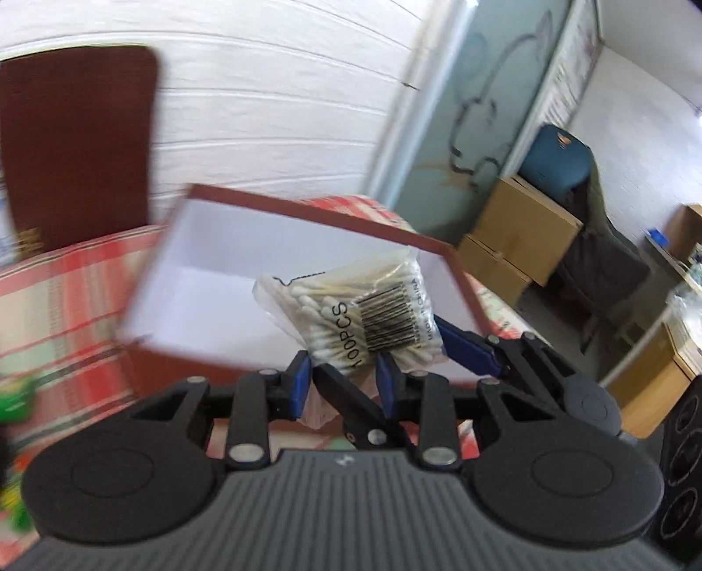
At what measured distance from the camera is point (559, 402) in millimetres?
123

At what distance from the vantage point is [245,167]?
47.5cm

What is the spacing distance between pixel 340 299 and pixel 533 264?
1199mm

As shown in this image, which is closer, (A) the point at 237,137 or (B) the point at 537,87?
(A) the point at 237,137

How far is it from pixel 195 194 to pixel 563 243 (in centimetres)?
119.5

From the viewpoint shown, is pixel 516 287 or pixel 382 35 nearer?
pixel 382 35

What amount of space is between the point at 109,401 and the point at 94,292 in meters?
0.121

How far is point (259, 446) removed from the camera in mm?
63

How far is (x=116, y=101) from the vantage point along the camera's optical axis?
10.08 inches

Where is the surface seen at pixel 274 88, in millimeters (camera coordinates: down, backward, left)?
(-286, -414, 99)

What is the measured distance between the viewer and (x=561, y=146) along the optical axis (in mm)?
1120

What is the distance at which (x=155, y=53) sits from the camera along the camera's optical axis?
25.2 centimetres

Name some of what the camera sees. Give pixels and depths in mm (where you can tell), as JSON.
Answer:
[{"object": "red plaid tablecloth", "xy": [65, 307], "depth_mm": 228}, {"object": "black speaker", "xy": [684, 461]}, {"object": "open brown box", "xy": [307, 211]}]

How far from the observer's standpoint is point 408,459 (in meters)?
0.059

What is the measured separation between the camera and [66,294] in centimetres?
23.8

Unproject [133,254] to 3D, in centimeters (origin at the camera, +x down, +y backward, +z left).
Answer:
(-3.2, -30.9, 23.0)

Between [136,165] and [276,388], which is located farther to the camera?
[136,165]

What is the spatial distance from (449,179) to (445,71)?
0.422m
